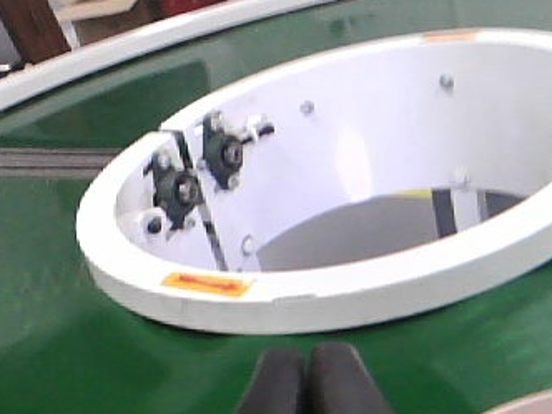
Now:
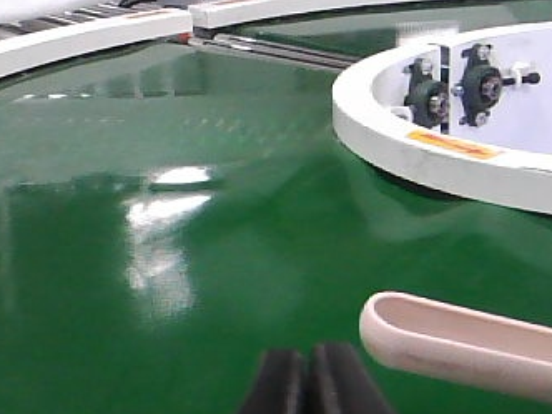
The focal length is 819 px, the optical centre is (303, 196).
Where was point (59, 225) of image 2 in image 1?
out of view
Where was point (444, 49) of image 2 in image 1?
[178, 134]
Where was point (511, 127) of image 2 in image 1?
[261, 181]
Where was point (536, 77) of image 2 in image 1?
[270, 128]
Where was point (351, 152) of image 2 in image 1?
[112, 300]
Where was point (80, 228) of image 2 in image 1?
out of view
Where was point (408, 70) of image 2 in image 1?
[148, 171]
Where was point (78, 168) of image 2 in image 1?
out of view
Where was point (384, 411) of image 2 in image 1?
on the gripper
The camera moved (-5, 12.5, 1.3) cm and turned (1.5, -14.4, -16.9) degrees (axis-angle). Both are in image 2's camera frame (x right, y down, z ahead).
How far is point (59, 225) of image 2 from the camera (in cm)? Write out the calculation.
Match in image 1: out of view, so can't triangulate
Depth: about 62.2 cm
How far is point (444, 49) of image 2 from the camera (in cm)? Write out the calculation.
Match in image 1: (178, 134)
Lens distortion: small
With the camera's turn undone = (178, 134) rotated by (-1.5, 14.4, 16.9) degrees = (402, 152)
Disparity in y = 152 - 49 = 103 px
Pixels from centre = 152 - 196 = -44 px
Depth = (focal length * move down - pixels from centre * move ahead) / disparity = (819 * 12.5 - (-44) * 1.3) / 103 = (10237.5 - (-57.2)) / 103 = 10294.7 / 103 = 99.9 cm
